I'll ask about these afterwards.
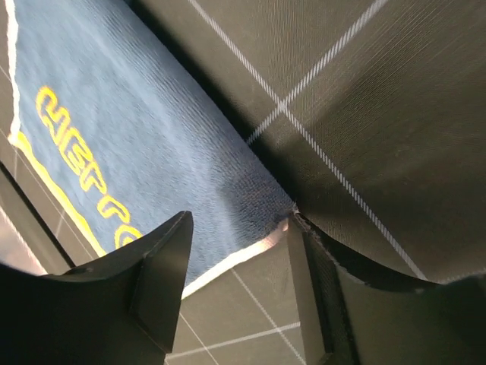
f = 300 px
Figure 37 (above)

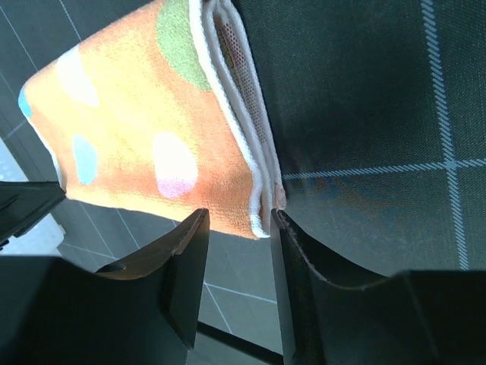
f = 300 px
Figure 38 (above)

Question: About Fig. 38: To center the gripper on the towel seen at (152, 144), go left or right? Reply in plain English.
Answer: The answer is left.

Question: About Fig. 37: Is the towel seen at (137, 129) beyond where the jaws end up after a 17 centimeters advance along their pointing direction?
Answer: No

